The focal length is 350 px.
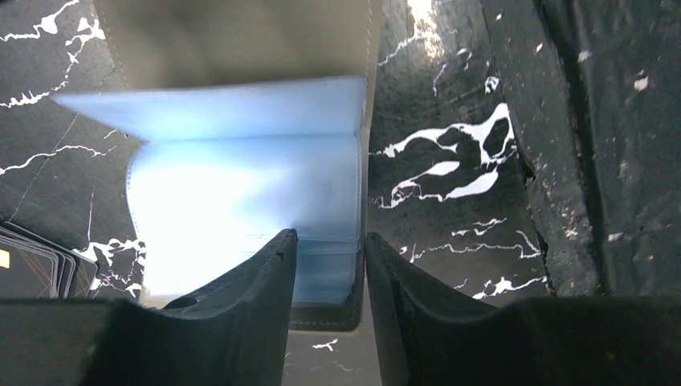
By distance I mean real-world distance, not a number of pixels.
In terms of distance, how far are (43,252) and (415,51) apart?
0.710 feet

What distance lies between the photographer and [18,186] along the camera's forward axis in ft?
0.595

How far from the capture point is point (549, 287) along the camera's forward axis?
0.630 feet

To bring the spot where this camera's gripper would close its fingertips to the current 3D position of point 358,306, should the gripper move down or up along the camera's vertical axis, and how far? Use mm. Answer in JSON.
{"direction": "down", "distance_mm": 31}

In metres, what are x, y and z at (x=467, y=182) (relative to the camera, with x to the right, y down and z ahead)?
(0.066, -0.007, 0.170)

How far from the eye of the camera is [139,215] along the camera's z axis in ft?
0.492

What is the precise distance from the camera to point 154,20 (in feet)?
0.454

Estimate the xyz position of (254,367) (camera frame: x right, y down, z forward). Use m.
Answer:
(-0.018, 0.038, 0.077)

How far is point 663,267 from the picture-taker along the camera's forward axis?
0.187m

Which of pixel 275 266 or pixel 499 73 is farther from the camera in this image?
pixel 499 73

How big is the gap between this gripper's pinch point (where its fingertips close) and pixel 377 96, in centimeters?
6.7

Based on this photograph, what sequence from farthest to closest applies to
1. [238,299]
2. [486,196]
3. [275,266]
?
[486,196], [275,266], [238,299]

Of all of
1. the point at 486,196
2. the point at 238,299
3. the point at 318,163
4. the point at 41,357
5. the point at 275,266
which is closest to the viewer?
the point at 41,357

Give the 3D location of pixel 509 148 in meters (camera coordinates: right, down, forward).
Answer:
(0.083, -0.023, 0.163)

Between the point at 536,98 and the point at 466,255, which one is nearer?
the point at 536,98

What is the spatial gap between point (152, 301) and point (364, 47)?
0.472ft

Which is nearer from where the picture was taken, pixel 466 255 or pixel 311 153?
pixel 311 153

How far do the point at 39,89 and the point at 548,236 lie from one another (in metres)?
0.265

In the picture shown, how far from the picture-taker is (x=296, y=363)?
8.63 inches

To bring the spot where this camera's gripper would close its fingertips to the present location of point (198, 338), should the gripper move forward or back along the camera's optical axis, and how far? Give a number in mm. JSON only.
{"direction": "back", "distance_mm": 102}

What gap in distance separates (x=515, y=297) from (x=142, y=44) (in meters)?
0.223

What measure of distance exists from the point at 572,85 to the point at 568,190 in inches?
2.04

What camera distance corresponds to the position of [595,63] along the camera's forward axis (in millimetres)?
151

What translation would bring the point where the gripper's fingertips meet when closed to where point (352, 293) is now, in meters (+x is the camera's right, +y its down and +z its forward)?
(0.010, 0.025, 0.003)

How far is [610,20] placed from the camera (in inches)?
5.70

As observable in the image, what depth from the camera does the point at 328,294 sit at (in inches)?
5.99

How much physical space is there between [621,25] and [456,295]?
148mm
